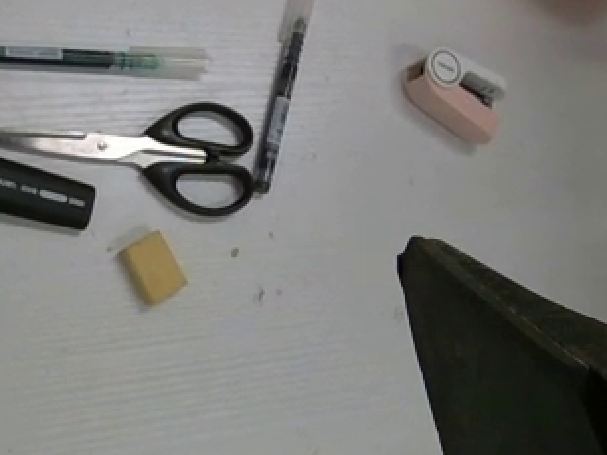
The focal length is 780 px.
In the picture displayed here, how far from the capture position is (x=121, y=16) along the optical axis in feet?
1.36

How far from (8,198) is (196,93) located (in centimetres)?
12.5

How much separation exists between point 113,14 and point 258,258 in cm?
15.7

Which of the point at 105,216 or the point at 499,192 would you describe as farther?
the point at 499,192

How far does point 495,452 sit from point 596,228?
1.551ft

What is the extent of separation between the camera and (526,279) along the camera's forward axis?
0.52m

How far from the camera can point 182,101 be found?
1.394 ft

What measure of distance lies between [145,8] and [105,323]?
0.578 ft

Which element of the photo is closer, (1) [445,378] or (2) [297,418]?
(1) [445,378]

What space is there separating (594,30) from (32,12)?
0.41 m

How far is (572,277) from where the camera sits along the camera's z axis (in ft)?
1.76

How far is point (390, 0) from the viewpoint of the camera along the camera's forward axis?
506 mm

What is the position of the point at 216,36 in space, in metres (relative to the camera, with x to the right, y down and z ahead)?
(-0.051, -0.111, 0.441)

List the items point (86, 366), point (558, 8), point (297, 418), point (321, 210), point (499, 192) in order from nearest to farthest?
point (86, 366)
point (297, 418)
point (321, 210)
point (499, 192)
point (558, 8)

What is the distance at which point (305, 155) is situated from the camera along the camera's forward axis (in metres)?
0.46

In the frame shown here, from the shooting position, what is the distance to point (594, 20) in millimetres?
592

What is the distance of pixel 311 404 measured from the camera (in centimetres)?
43.1

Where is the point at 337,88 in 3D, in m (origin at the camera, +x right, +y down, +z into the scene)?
(0.020, -0.085, 0.474)

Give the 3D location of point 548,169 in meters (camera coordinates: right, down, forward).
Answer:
(0.163, -0.040, 0.544)

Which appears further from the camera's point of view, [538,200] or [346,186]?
[538,200]

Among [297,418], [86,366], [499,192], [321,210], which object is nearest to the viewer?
[86,366]

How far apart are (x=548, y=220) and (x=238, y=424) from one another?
0.836 ft

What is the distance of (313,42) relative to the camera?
0.47 meters
